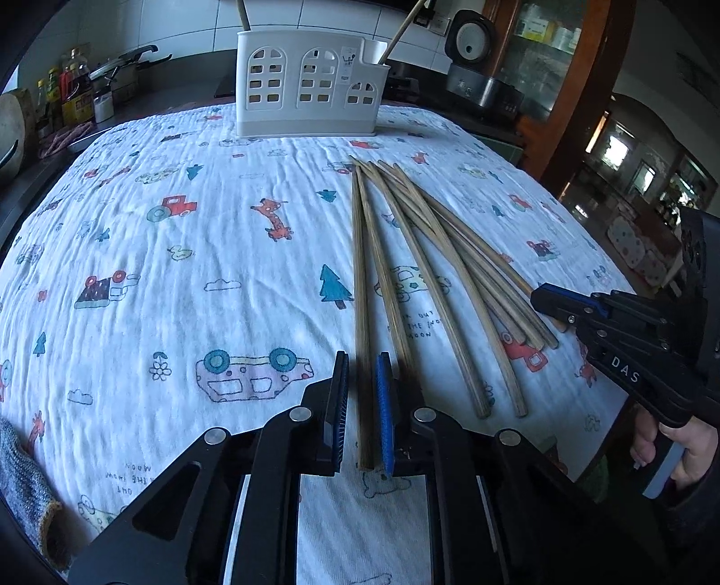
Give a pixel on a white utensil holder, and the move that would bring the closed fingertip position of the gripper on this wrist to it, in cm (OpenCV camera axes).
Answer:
(311, 92), offset (-6.2, -27.3, 13.5)

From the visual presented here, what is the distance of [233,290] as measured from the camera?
0.143 m

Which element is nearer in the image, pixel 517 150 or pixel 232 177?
pixel 232 177

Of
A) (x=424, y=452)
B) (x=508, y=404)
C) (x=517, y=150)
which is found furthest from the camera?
(x=517, y=150)

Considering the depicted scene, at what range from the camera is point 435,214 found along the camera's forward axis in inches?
8.86

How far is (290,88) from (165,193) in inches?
7.38

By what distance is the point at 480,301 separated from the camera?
0.167 meters

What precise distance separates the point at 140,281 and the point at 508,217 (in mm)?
336

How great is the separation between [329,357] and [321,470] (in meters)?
0.070

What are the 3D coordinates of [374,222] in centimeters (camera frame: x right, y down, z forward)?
(0.8, -5.0, 19.7)

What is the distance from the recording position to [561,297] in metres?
0.157

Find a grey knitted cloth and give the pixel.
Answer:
[27,490]

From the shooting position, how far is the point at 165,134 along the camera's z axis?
0.284 metres

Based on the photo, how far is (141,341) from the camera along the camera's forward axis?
11.0 cm

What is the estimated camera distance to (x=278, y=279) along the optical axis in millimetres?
155

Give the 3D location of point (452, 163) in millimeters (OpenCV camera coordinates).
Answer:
(118, -168, 327)

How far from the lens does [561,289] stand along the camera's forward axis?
16.9 cm

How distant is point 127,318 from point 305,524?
0.139 metres

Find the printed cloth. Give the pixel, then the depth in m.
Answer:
(179, 251), 0.152 m

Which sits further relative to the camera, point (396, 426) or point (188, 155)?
point (188, 155)
